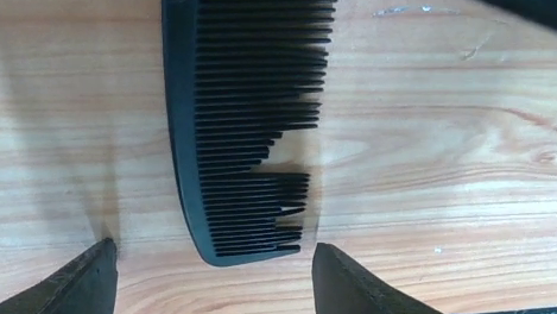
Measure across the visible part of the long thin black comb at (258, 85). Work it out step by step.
True size ~ 3.6 cm
Edges: (165, 85), (322, 85)
Size in pixels = 322 - 165 = 157 px
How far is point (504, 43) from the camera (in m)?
0.117
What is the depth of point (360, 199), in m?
0.146
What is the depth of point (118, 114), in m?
0.121
